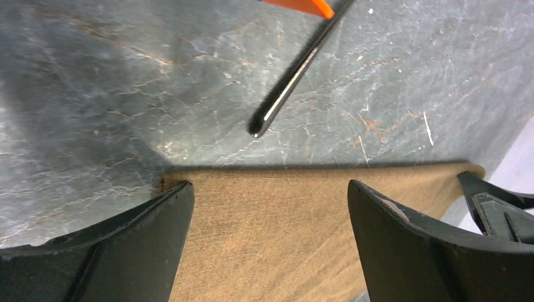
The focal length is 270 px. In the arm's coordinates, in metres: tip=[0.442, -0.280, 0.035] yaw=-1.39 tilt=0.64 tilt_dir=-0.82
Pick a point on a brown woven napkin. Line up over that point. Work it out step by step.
Brown woven napkin: pixel (271, 251)
Where the gripper would land: (246, 164)
Error right in the picture ≈ 0.019 m
Error up in the picture ≈ -0.098 m
Picture right, in the arm's axes = (cos(yaw), sin(yaw)) = (cos(-1.39), sin(-1.39)) = (0.180, -0.984)
Picture up, in the arm's axes = (-sin(yaw), cos(yaw)) = (0.984, 0.180)
Move = error right × picture right + error up × picture up = 0.019 × (0.180, -0.984) + (-0.098) × (0.984, 0.180) = (-0.093, -0.036) m
Goal = tip + move = (0.442, -0.280) + (-0.093, -0.036) = (0.349, -0.316) m
Length of the move = √((-0.093)² + (-0.036)²) = 0.100 m
Lined up already (within 0.02 m)? 0.100 ≥ 0.02, so no
